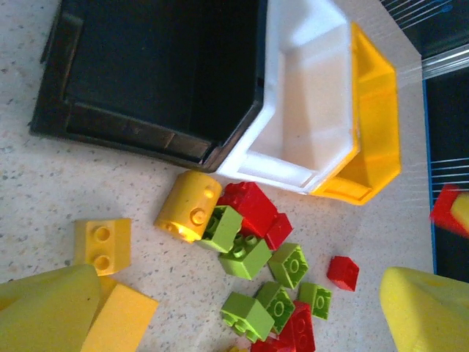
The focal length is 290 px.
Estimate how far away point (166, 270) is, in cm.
21.8
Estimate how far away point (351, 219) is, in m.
0.408
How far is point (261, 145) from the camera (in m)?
0.298
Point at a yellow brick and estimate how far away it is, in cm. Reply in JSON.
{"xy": [122, 318], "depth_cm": 16.3}
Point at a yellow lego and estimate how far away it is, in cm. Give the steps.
Pixel: (189, 204)
Edge pixels: (174, 236), (205, 174)
Apparent size = √((205 − 174)² + (236 − 174)²) = 69 px
True size ≈ 5.0 cm
Depth = focal length × true size / apparent size = 290 × 5.0 / 69 = 21.0 cm
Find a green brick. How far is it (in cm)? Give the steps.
Pixel: (243, 312)
Edge pixels: (225, 302), (269, 331)
Apparent size = √((269 − 225)² + (331 − 302)²) = 53 px
True size ≈ 4.3 cm
Depth = focal length × true size / apparent size = 290 × 4.3 / 53 = 23.5 cm
